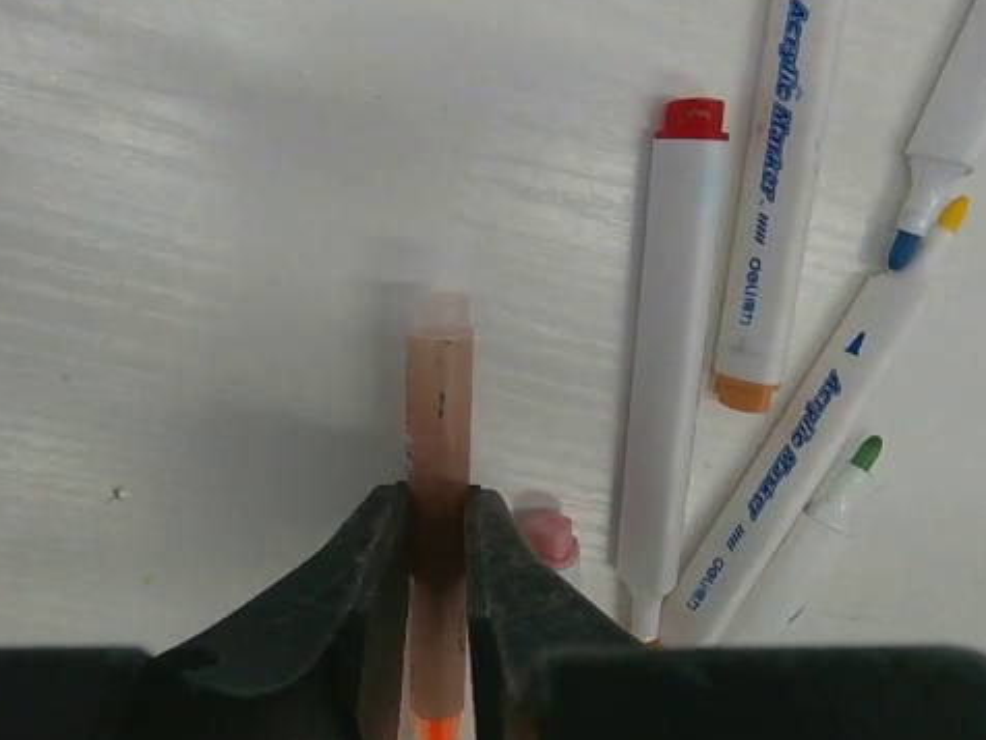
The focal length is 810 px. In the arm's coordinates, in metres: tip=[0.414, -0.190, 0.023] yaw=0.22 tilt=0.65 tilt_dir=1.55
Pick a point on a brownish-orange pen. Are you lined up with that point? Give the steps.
Brownish-orange pen: pixel (438, 365)
Spot straight below the gripper: (438, 502)
Gap right in the picture: about 0.000 m
Gap up in the picture: about 0.026 m
Picture right, in the arm's axes = (cos(yaw), sin(yaw)) = (cos(0.22), sin(0.22)) = (0.976, 0.218)
Picture up, in the arm's axes = (-sin(yaw), cos(yaw)) = (-0.218, 0.976)
Move = gap right * picture right + gap up * picture up = 0.000 * (0.976, 0.218) + 0.026 * (-0.218, 0.976) = (-0.006, 0.025) m
New position = tip + move = (0.414, -0.190) + (-0.006, 0.025) = (0.408, -0.165) m
Distance to move = sqrt((-0.006)^2 + 0.025^2) = 0.026 m
Lined up (within 0.02 m)? 0.026 >= 0.02, so no
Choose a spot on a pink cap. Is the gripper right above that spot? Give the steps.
Pink cap: pixel (549, 527)
Spot straight below the gripper: (438, 502)
Gap right in the picture: about 0.023 m
Gap up in the picture: about -0.009 m
Picture right, in the arm's axes = (cos(yaw), sin(yaw)) = (cos(0.22), sin(0.22)) = (0.976, 0.218)
Picture up, in the arm's axes = (-sin(yaw), cos(yaw)) = (-0.218, 0.976)
Move = gap right * picture right + gap up * picture up = 0.023 * (0.976, 0.218) + (-0.009) * (-0.218, 0.976) = (0.024, -0.004) m
New position = tip + move = (0.414, -0.190) + (0.024, -0.004) = (0.438, -0.194) m
Distance to move = sqrt(0.024^2 + (-0.004)^2) = 0.024 m
Lined up (within 0.02 m)? 0.024 >= 0.02, so no
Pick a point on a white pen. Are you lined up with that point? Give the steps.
White pen: pixel (964, 102)
Spot straight below the gripper: (438, 502)
Gap right in the picture: about 0.097 m
Gap up in the picture: about 0.071 m
Picture right, in the arm's axes = (cos(yaw), sin(yaw)) = (cos(0.22), sin(0.22)) = (0.976, 0.218)
Picture up, in the arm's axes = (-sin(yaw), cos(yaw)) = (-0.218, 0.976)
Move = gap right * picture right + gap up * picture up = 0.097 * (0.976, 0.218) + 0.071 * (-0.218, 0.976) = (0.079, 0.090) m
New position = tip + move = (0.414, -0.190) + (0.079, 0.090) = (0.493, -0.100) m
Distance to move = sqrt(0.079^2 + 0.090^2) = 0.120 m
Lined up (within 0.02 m)? 0.120 >= 0.02, so no
